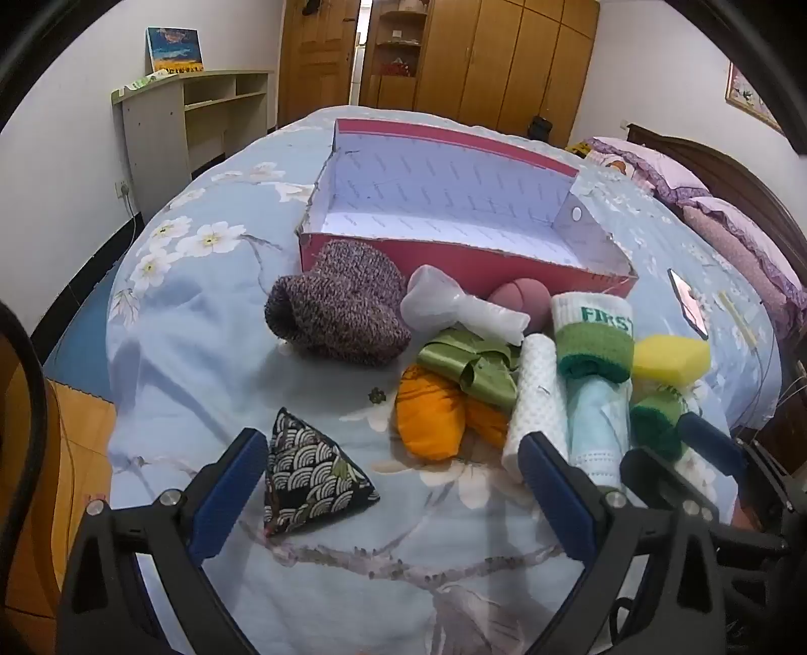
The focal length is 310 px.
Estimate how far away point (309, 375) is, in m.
0.164
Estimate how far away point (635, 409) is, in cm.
15.8
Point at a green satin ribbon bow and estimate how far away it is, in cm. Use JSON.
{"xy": [477, 362], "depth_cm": 14.3}
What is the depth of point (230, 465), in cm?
8.1
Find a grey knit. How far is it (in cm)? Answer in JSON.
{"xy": [337, 310], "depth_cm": 13.7}
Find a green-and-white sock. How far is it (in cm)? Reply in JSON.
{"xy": [592, 324], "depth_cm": 14.3}
